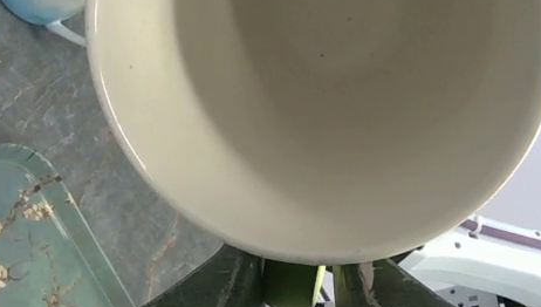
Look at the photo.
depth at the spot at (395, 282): 88 millimeters
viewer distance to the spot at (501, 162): 81 millimeters
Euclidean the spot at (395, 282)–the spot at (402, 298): 7 millimeters
